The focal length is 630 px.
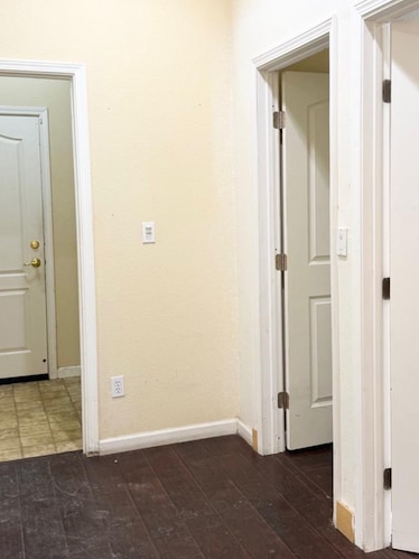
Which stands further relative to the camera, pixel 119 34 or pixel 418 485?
pixel 119 34

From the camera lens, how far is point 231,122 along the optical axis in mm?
3654

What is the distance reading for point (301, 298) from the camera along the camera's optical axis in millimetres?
3452

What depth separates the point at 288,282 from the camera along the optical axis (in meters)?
3.41

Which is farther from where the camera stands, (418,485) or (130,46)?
(130,46)

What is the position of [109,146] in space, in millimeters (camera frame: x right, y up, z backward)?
(-540, 725, -3441)

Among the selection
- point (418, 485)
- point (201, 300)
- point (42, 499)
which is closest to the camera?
point (418, 485)

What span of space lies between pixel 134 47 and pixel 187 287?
136 cm

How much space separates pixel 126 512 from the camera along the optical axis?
297 cm

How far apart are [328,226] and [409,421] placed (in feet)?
4.39

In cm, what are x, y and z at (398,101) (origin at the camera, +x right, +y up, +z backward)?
(70, 67, -228)

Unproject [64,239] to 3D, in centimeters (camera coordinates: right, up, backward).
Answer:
(-116, 33, -520)

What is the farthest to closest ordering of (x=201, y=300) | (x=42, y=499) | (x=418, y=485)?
(x=201, y=300) > (x=42, y=499) > (x=418, y=485)

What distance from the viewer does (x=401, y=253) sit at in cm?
235

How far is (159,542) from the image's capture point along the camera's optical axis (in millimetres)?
2699

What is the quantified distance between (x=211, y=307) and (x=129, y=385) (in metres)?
0.64

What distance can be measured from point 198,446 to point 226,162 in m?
1.64

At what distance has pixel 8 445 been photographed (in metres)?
3.90

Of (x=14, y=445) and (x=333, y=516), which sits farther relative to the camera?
(x=14, y=445)

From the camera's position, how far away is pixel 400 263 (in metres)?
2.35

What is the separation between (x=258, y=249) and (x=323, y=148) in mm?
658

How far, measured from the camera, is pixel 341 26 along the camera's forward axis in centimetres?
243

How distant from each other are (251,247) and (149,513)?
4.73 feet
